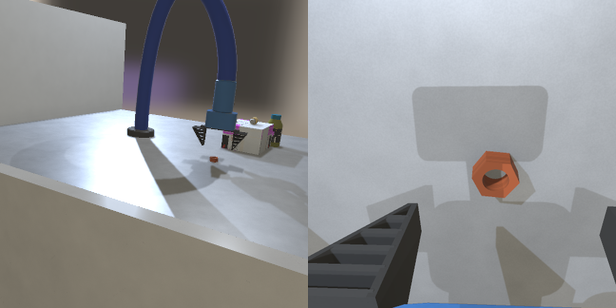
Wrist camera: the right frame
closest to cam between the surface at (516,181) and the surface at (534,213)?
The surface at (516,181), by the look of it.
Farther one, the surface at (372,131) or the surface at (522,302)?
The surface at (522,302) is farther.
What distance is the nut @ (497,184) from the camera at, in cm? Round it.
Around 14cm.
